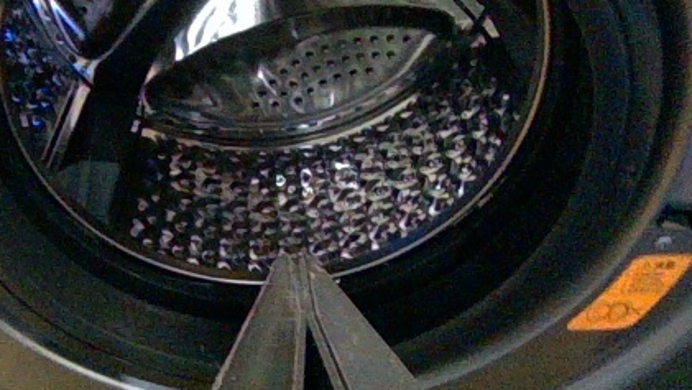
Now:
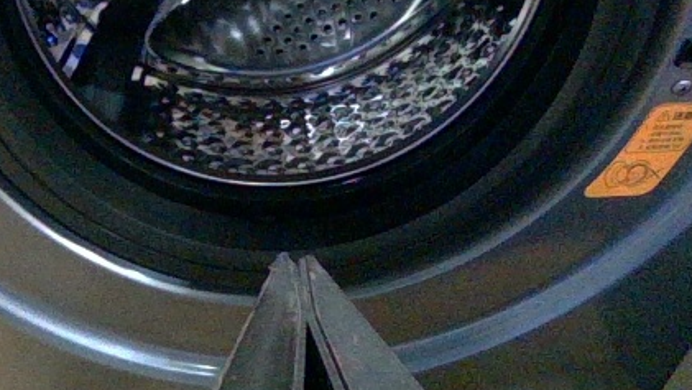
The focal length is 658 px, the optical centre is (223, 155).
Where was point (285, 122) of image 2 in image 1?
[280, 179]
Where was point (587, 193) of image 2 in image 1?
[570, 326]
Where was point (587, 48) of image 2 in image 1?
[570, 199]
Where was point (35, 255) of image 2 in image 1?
[32, 373]
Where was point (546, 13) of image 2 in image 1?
[532, 152]
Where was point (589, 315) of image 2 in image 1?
out of view
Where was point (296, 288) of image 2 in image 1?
on the gripper
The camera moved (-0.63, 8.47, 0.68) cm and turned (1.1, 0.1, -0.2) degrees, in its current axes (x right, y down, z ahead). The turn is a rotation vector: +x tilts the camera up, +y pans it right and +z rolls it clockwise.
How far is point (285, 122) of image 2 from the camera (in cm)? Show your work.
Same point in image 1: (280, 179)
Lens distortion: small
Without the rotation = (280, 179) rotated by (-1.1, -0.1, 0.2) degrees = (279, 192)
Disparity in y = 192 - 122 = 70 px
Pixels from centre = 192 - 155 = 37 px
Depth = (focal length * move down - pixels from centre * move ahead) / disparity = (658 * 8.47 - 37 * 0.68) / 70 = (5573.26 - 25.16) / 70 = 5548.1 / 70 = 79.3 cm
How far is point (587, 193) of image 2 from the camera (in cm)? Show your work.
Same point in image 1: (570, 326)
Lens distortion: small
Without the rotation = (570, 326) rotated by (-1.1, -0.1, 0.2) degrees = (570, 341)
Disparity in y = 341 - 193 = 148 px
Pixels from centre = 341 - 155 = 186 px
Depth = (focal length * move down - pixels from centre * move ahead) / disparity = (658 * 8.47 - 186 * 0.68) / 148 = (5573.26 - 126.48) / 148 = 5446.78 / 148 = 36.8 cm
